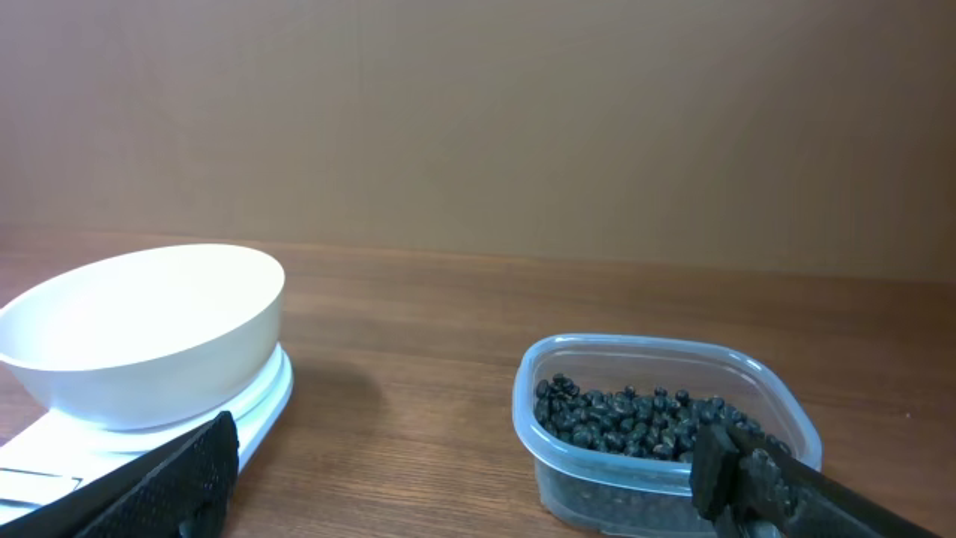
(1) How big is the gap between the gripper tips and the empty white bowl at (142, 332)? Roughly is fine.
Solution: 15 in
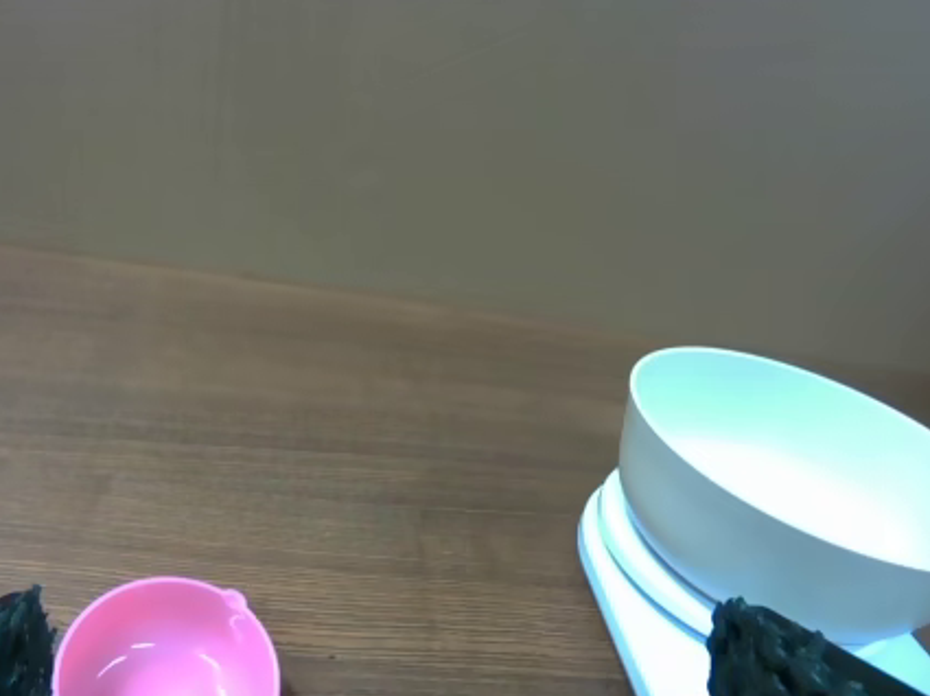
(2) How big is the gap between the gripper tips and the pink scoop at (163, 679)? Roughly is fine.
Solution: 8 in
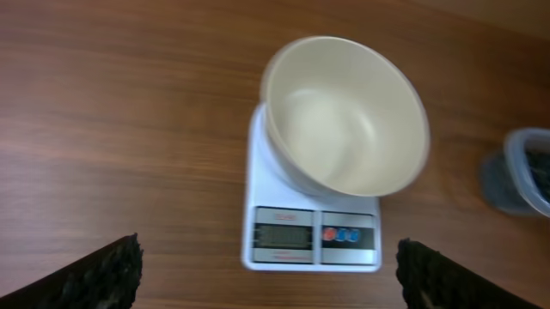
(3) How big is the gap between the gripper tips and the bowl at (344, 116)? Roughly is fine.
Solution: 10 in
